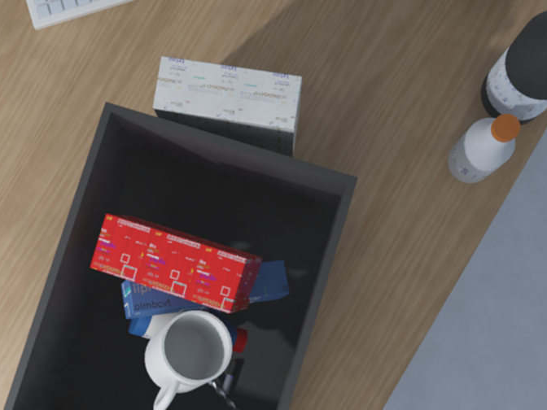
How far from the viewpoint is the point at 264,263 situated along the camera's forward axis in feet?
4.134

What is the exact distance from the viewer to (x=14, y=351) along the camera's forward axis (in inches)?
54.16

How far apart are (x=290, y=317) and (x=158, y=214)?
0.223 m

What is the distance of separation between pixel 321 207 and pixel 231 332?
22.2 cm

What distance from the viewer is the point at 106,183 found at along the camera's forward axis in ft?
4.204

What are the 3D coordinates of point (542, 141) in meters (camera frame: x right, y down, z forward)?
(0.565, -0.133, 2.195)

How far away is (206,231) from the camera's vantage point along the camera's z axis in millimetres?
1391

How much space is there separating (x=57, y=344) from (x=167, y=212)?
23.2cm

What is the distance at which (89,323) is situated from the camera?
1.376 meters

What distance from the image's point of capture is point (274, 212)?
1.393 metres

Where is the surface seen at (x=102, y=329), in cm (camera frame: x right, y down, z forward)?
(-22.4, 16.3, 137.5)

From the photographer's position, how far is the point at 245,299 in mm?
1225

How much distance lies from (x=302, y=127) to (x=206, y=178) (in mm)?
147

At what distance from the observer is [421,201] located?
54.98 inches

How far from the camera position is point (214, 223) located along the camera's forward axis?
1392 millimetres

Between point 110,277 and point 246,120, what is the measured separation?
32.7 cm

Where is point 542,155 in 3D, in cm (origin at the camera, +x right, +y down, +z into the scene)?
(56.4, -10.3, 219.1)
